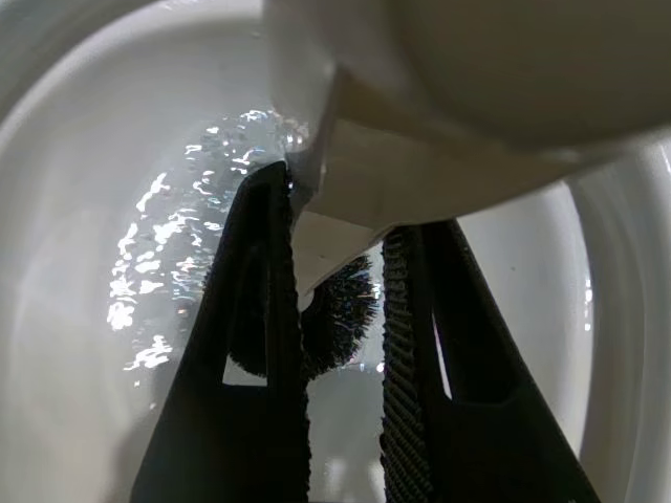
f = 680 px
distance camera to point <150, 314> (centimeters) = 36.8
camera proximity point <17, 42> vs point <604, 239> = point <17, 42>
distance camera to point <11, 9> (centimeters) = 22.2
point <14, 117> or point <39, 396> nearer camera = point <14, 117>
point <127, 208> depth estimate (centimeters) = 35.0
